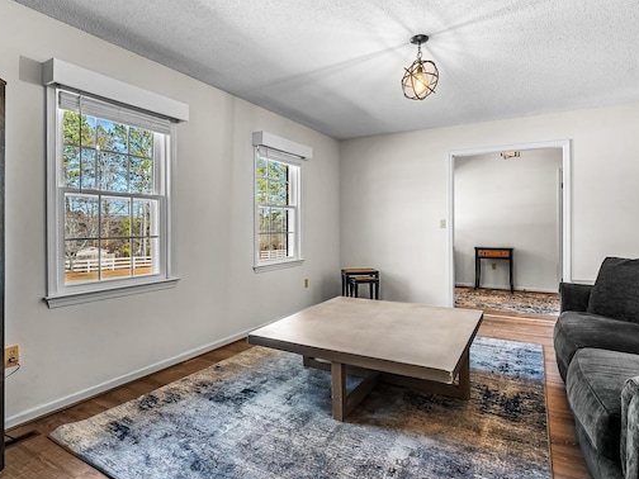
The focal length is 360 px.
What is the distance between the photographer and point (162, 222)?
289 cm

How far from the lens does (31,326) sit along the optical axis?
2.14 meters

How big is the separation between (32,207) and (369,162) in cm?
386

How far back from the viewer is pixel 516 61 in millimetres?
2700

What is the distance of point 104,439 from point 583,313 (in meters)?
3.08

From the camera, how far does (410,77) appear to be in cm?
231

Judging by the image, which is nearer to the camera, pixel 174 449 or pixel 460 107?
pixel 174 449

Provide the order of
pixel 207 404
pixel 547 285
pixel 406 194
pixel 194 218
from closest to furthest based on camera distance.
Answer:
pixel 207 404
pixel 194 218
pixel 406 194
pixel 547 285

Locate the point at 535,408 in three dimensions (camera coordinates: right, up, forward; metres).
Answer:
(1.28, -1.00, 2.15)

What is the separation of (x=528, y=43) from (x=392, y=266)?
10.1 feet

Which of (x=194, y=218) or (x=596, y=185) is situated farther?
(x=596, y=185)

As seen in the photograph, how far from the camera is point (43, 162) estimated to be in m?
2.18

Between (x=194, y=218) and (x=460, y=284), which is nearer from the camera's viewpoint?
(x=194, y=218)

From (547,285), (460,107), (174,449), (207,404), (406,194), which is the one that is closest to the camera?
(174,449)

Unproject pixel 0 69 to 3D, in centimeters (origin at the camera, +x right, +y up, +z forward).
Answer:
(-172, 92, 200)

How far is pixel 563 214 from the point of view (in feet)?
12.9

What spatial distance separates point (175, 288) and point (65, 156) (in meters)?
1.21

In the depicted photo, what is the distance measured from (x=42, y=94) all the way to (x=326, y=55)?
181cm

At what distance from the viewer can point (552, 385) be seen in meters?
2.47

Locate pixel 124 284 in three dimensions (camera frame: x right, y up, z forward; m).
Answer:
(-1.36, -0.31, 2.60)

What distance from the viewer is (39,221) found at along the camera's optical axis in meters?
2.17

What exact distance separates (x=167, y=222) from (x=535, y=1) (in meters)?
2.83

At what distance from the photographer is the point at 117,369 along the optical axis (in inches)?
102
